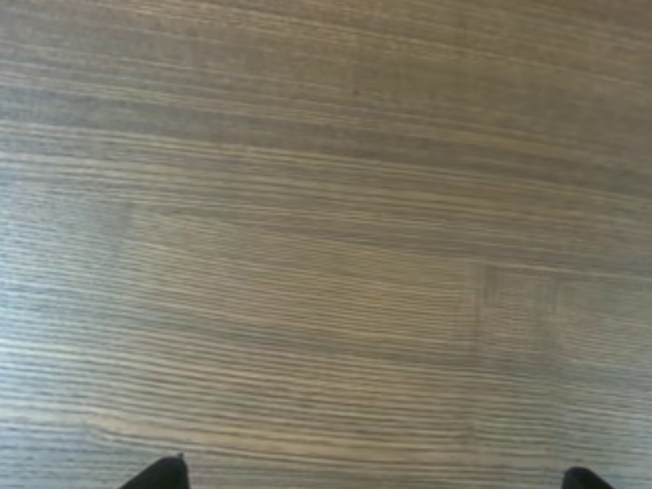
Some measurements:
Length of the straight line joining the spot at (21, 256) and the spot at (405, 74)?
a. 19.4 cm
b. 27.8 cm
a
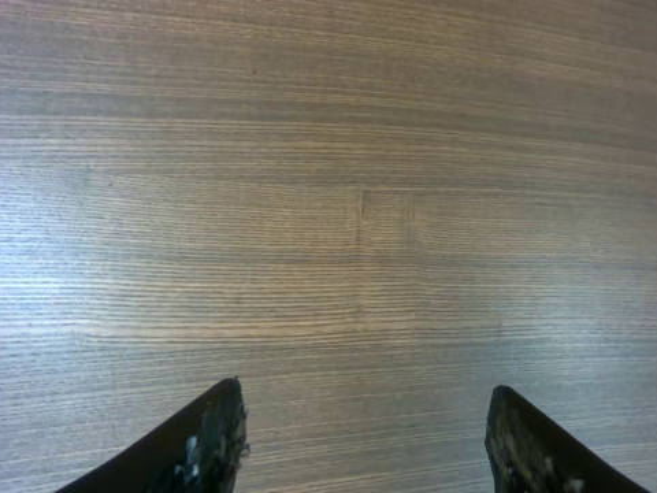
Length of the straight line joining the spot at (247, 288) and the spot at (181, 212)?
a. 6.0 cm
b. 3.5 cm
a
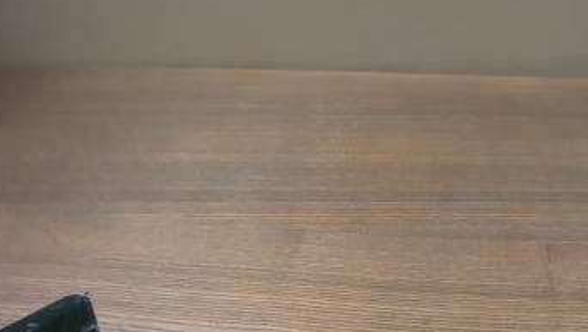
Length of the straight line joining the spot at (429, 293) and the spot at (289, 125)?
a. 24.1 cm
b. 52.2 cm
a
